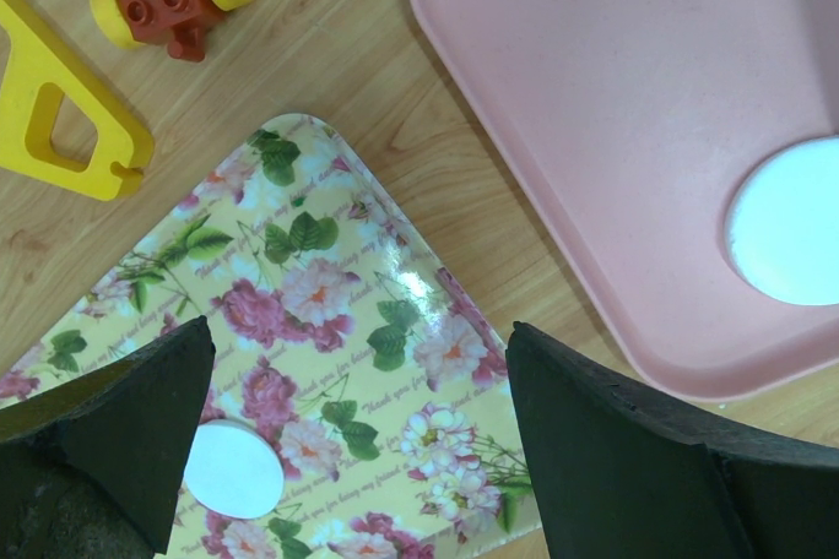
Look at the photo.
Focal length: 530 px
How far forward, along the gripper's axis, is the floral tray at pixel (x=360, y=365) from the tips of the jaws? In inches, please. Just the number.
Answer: 1.6
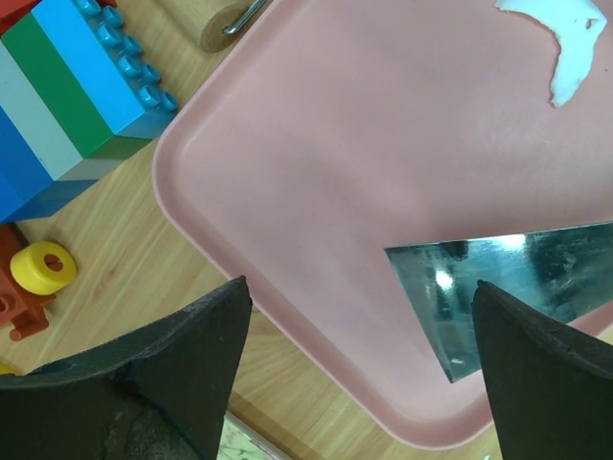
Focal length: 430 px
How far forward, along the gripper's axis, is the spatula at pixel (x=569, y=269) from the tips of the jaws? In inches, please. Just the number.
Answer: 0.6
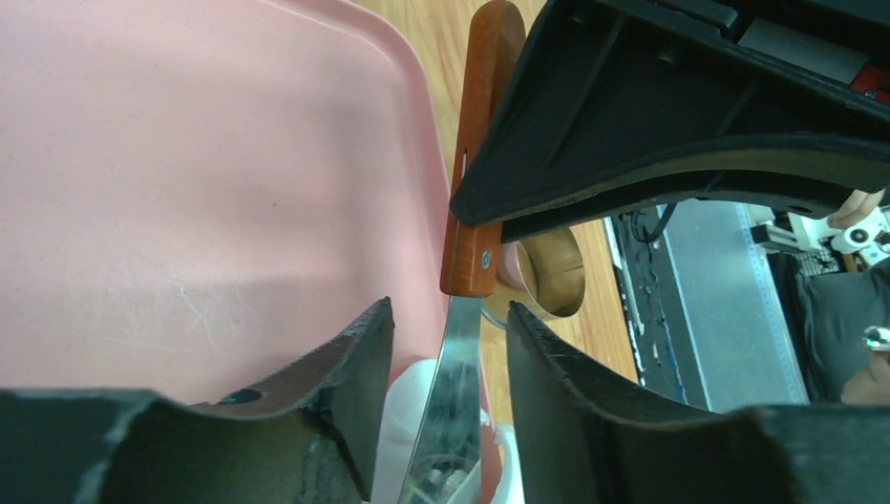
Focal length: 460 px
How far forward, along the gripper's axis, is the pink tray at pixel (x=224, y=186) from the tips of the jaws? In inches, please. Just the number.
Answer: 1.9
